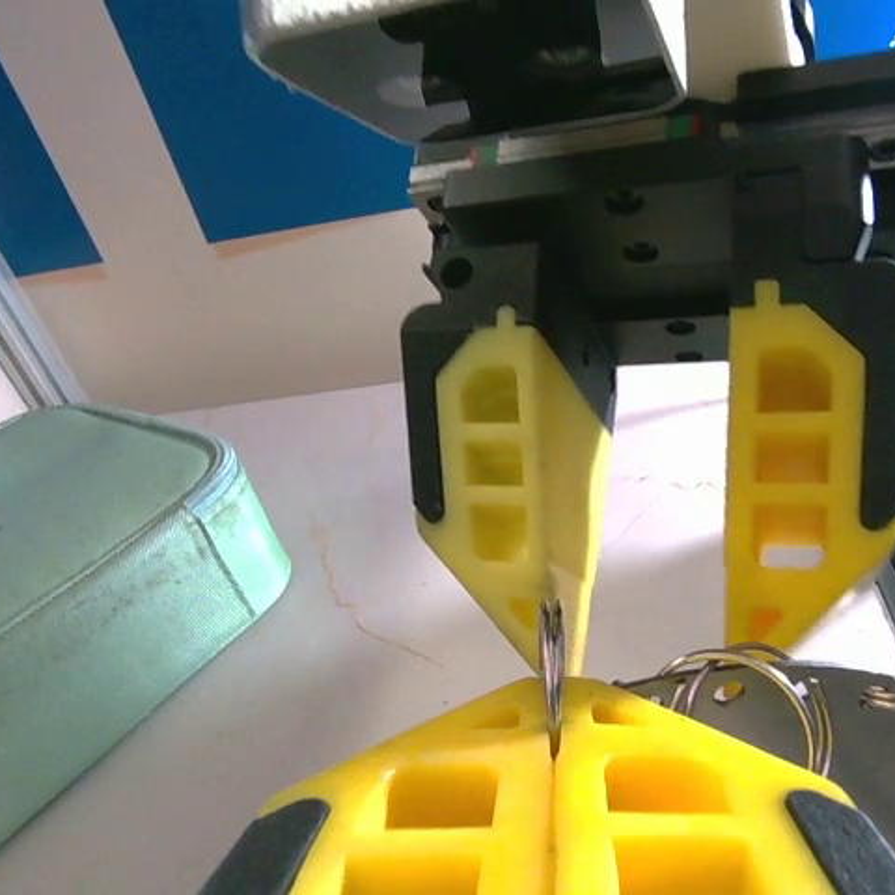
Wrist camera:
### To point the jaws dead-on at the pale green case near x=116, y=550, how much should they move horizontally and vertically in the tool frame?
Left 0.208 meters, down 0.124 meters.

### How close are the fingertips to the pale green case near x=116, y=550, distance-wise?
0.328 meters.

